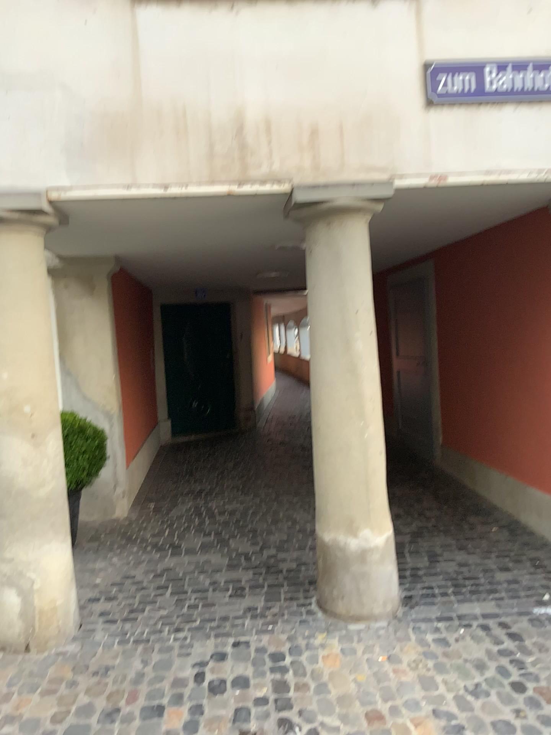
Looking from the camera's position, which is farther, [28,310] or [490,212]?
[490,212]

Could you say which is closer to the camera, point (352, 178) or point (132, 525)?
point (352, 178)

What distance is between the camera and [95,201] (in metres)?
3.04

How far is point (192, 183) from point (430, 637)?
249 cm

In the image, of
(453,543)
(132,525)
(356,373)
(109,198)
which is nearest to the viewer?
(109,198)

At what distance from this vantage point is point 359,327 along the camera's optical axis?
3162mm

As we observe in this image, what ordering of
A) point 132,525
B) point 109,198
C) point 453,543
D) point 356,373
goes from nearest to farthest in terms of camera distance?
1. point 109,198
2. point 356,373
3. point 453,543
4. point 132,525

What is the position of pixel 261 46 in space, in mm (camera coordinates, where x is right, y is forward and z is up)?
(-76, 3018, 1573)

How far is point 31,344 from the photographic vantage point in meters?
3.04

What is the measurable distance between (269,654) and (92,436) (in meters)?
2.28

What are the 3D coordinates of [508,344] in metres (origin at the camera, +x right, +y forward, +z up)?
(1.71, 4.52, 0.15)

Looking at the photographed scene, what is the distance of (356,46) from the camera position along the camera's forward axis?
10.0 feet

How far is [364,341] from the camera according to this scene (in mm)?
3199

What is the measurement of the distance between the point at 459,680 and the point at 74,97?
10.4 ft

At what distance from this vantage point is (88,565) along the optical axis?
401 centimetres

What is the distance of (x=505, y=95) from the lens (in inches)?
123

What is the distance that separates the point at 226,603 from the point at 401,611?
0.95 metres

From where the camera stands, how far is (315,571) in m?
3.56

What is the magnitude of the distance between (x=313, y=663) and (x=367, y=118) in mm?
2623

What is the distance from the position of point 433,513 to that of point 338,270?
7.97ft

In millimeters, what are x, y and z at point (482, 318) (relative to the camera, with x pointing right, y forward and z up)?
(1612, 4805, 366)

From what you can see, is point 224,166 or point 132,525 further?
point 132,525

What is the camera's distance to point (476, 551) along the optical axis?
395 cm
